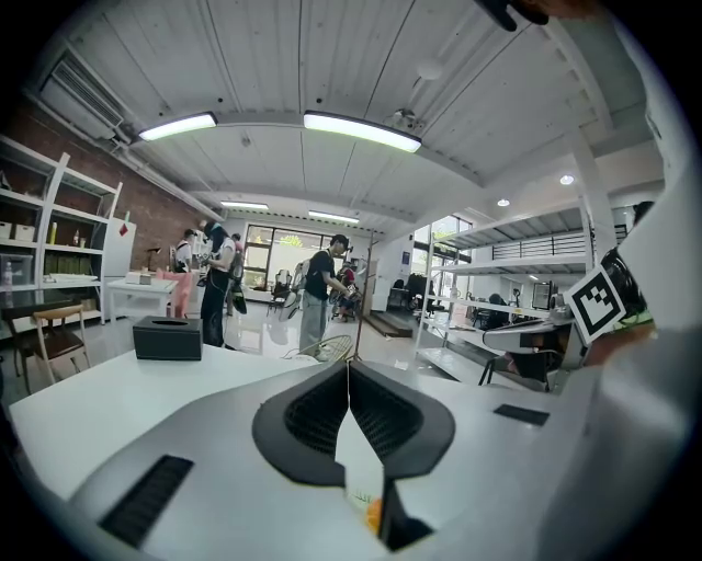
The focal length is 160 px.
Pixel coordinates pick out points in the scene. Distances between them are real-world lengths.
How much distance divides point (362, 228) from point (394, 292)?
7.676 feet

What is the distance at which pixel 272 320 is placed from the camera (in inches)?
137.53

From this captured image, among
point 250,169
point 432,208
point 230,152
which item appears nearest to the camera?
point 230,152

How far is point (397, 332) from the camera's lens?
351.9 cm

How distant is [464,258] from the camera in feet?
21.28

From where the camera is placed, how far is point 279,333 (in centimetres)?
283.6

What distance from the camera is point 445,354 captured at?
2244 mm

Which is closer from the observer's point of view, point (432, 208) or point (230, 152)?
point (230, 152)

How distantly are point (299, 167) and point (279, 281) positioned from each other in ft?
10.66

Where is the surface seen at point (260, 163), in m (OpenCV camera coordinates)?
(-1.578, -2.091, 2.379)

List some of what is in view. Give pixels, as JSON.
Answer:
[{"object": "tissue box", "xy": [168, 338]}, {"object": "tabletop", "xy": [100, 395]}]

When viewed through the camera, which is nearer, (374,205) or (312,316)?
(312,316)

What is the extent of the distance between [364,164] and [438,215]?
2.03 meters

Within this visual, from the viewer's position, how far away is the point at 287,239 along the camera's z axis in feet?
15.54

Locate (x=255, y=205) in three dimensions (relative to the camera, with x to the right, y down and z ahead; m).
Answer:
(-2.212, -1.776, 3.393)

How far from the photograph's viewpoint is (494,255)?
262.48 inches

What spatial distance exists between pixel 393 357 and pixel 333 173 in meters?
3.29

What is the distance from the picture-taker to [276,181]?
2.98 meters
